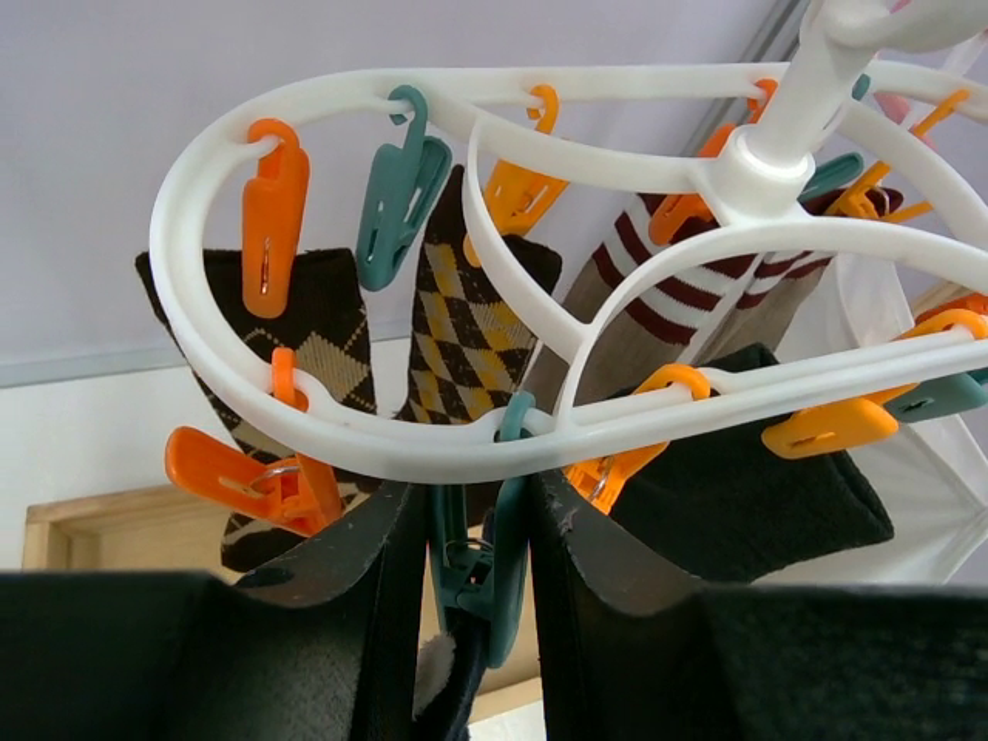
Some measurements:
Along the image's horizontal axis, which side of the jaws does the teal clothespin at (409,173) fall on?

Left

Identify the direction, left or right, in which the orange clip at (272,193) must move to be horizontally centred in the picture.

Right

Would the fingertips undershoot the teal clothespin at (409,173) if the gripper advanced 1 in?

Yes

